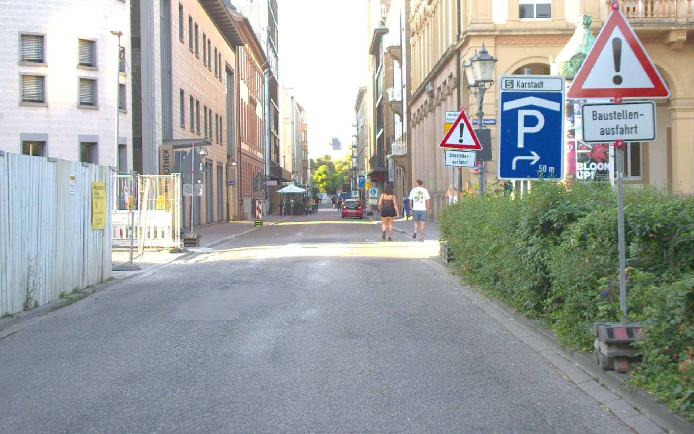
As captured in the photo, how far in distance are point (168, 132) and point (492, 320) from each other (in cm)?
3120

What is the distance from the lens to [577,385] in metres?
10.2

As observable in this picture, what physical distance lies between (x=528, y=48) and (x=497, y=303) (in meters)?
29.2

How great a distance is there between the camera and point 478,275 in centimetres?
2063

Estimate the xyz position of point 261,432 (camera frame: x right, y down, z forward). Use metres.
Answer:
(-0.54, 1.42, 8.05)

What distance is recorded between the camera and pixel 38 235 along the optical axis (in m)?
16.0

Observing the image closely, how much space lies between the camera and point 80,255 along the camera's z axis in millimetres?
18663

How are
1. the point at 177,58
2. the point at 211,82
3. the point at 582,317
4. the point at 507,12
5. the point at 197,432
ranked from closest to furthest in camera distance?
1. the point at 197,432
2. the point at 582,317
3. the point at 507,12
4. the point at 177,58
5. the point at 211,82

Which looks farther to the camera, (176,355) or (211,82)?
(211,82)

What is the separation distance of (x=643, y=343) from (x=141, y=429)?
12.8ft

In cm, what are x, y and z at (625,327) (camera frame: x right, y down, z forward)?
(235, 95, 1037)

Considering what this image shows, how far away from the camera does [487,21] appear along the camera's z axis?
44.8m

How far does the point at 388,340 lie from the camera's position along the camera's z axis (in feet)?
43.0

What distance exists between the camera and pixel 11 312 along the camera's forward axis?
14.9 meters

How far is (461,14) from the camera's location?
52267mm

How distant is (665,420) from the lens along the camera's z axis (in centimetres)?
812

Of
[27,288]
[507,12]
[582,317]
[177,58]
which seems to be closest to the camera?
[582,317]

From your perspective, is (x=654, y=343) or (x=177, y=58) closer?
(x=654, y=343)

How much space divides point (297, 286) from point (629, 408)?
1179 centimetres

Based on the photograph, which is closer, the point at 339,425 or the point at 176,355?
the point at 339,425

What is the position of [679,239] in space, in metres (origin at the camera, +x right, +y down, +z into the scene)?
(2.97, 0.24, 10.97)

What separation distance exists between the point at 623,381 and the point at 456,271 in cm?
1367

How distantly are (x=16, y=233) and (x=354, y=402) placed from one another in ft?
23.5
